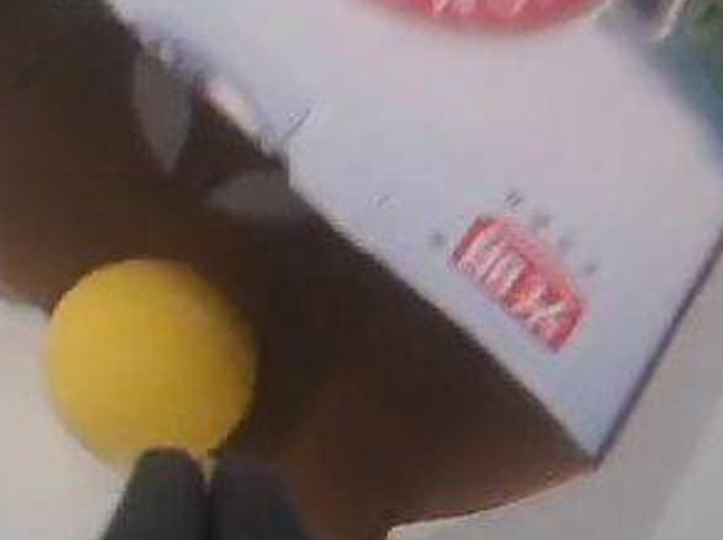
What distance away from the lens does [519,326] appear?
264mm

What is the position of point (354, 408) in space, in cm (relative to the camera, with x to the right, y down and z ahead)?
(-0.2, 4.5, 39.8)

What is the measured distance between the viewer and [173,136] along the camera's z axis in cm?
41.2

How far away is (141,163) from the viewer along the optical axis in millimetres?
402

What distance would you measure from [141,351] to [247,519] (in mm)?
204

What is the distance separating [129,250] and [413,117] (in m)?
0.144

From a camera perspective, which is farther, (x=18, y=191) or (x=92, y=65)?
(x=92, y=65)

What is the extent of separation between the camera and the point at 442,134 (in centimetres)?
27.6

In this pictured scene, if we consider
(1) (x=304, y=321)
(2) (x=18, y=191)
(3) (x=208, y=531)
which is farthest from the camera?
(1) (x=304, y=321)

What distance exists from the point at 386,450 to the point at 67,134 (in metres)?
0.147

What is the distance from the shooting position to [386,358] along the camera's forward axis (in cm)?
41.1

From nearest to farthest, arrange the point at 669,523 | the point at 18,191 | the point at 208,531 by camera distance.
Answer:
the point at 208,531, the point at 18,191, the point at 669,523

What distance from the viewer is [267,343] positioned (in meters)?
0.394

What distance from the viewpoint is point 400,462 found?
1.273 feet

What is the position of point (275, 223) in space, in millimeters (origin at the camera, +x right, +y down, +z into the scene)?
(-29, -16, 415)

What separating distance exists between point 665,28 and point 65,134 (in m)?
0.189

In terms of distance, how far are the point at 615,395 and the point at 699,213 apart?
5.8 cm

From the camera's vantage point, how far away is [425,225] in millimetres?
264

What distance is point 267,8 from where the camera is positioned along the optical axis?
0.268 m

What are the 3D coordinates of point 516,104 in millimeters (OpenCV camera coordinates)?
(36, -38, 288)

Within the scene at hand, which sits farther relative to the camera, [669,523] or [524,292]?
[669,523]

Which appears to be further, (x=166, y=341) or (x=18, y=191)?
(x=18, y=191)

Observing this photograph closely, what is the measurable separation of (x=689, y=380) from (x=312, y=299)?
5.90 inches
